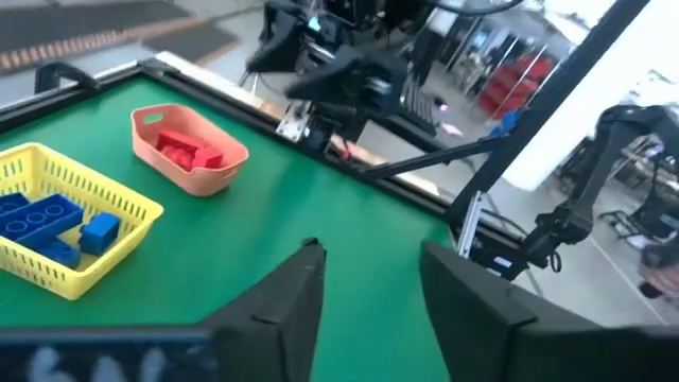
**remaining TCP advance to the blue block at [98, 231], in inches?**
8.5 inches

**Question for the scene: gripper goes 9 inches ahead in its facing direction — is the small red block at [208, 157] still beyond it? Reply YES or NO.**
YES

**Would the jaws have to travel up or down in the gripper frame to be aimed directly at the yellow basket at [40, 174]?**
down

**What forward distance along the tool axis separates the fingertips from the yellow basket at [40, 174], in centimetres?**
25.9 centimetres

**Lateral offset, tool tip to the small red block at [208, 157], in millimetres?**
199 millimetres to the left

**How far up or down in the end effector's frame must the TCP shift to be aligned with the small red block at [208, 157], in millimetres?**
60 millimetres down

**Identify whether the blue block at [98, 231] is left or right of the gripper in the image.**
left

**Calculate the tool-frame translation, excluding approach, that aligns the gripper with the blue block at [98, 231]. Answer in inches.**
10.2 inches to the left and 3.9 inches down

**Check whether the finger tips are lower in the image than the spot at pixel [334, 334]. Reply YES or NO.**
NO

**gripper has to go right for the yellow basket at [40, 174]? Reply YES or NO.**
NO

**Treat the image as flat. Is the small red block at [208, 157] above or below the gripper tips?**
above

